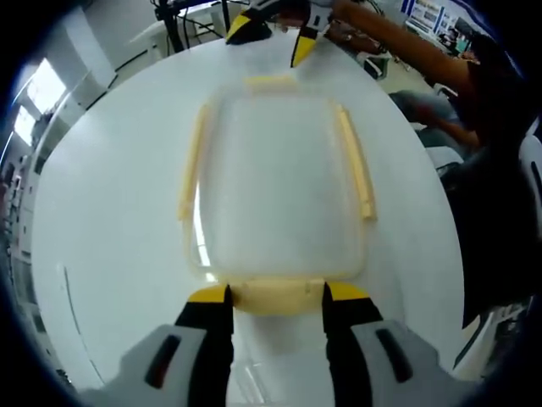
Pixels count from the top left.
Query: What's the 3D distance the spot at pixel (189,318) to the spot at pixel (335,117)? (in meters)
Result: It comes to 0.207 m.
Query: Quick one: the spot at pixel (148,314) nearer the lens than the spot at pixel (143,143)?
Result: yes
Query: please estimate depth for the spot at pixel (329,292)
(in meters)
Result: Close to 0.091 m.
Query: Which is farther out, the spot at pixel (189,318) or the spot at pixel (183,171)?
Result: The spot at pixel (183,171) sits farther back.
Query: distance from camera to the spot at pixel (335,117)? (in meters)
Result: Maybe 0.167 m.
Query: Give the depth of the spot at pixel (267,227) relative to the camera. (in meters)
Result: Depth: 0.133 m.
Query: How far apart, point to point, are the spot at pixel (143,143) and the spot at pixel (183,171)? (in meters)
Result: Close to 0.088 m.
